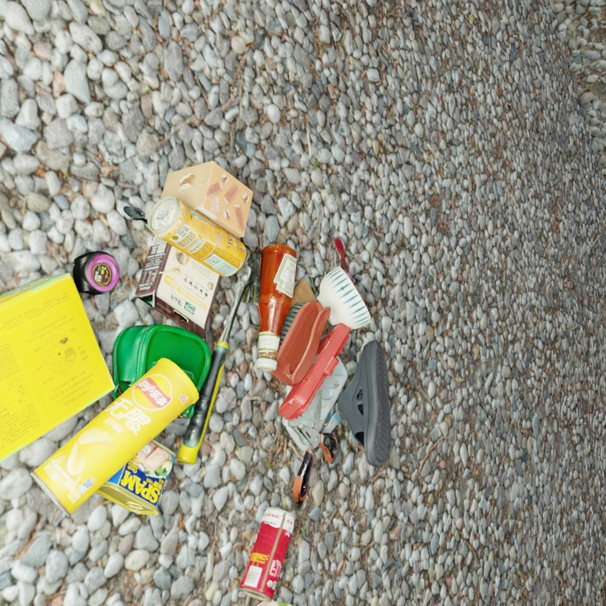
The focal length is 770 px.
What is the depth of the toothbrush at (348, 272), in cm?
148.1
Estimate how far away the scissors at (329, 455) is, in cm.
130.2
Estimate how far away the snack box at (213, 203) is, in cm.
112.6
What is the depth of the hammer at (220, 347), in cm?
114.8
